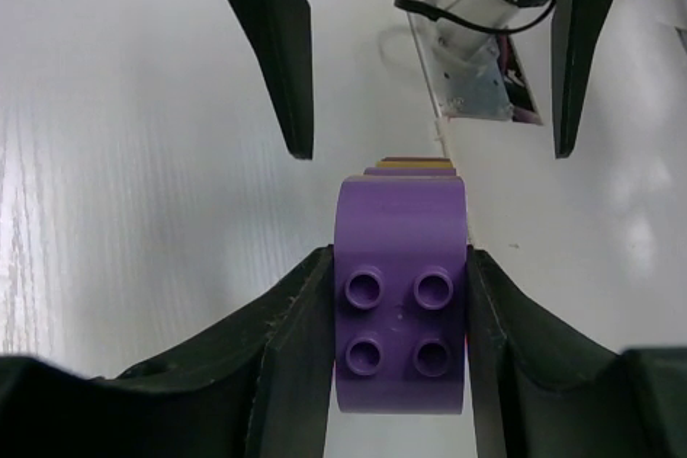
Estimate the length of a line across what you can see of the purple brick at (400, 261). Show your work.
Physical span ≈ 5.9 cm
Endpoints: (400, 176), (400, 412)
Span in pixels = 412 - 176 = 236 px
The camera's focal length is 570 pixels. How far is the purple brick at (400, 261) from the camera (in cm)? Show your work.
Depth = focal length × physical span / span in pixels = 570 × 5.9 / 236 = 14.2 cm
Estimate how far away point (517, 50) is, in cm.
59.2
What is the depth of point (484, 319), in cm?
10.1
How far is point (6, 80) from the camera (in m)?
0.316
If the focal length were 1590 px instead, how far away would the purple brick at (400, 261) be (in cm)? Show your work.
Depth = focal length × physical span / span in pixels = 1590 × 5.9 / 236 = 39.8 cm
